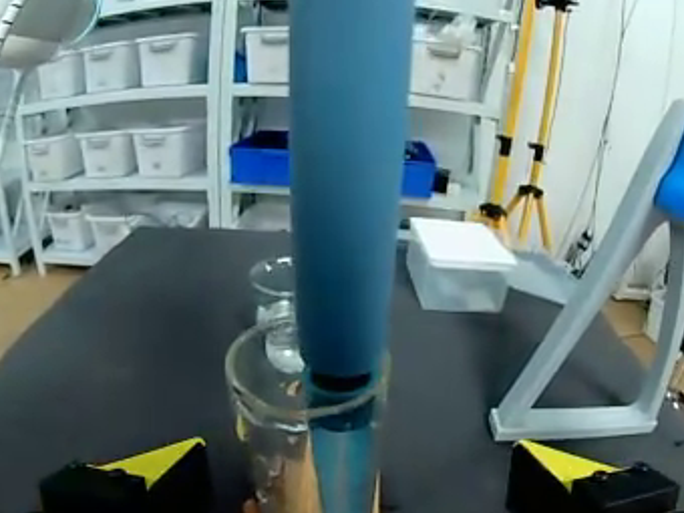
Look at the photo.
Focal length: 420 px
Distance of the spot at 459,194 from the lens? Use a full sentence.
Looking through the camera, the spot at 459,194 is about 1.84 metres away.
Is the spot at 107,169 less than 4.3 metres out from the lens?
yep
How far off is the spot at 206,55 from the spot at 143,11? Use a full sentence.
The spot at 143,11 and the spot at 206,55 are 0.39 metres apart.
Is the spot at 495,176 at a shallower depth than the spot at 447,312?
nope
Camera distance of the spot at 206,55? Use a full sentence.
The depth of the spot at 206,55 is 1.75 metres.
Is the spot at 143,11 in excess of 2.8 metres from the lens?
nope
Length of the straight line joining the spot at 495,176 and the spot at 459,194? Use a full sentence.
Measured point to point, the spot at 495,176 and the spot at 459,194 are 0.24 metres apart.
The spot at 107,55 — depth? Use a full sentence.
Looking through the camera, the spot at 107,55 is about 1.59 metres away.
